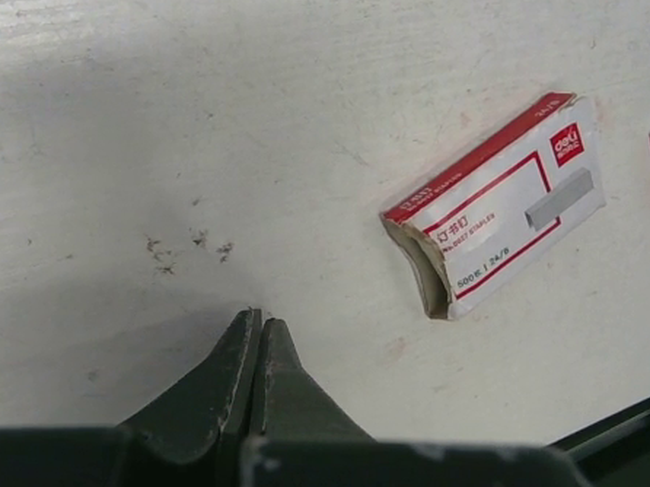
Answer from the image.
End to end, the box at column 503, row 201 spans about 68 mm.
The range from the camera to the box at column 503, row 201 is 164 mm.
